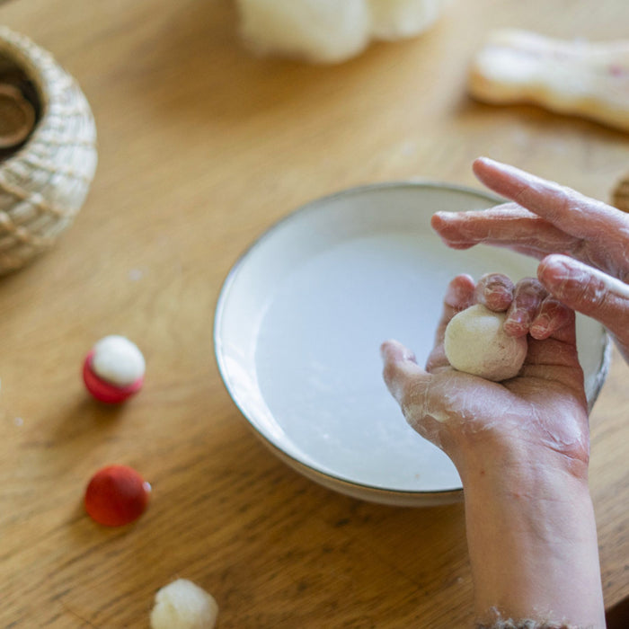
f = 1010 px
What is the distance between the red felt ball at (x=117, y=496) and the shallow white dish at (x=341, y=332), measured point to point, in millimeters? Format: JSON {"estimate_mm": 166}
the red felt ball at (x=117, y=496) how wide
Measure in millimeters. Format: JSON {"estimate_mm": 38}
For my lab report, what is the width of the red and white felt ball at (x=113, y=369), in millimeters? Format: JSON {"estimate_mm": 37}
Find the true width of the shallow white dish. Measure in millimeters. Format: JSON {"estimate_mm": 237}
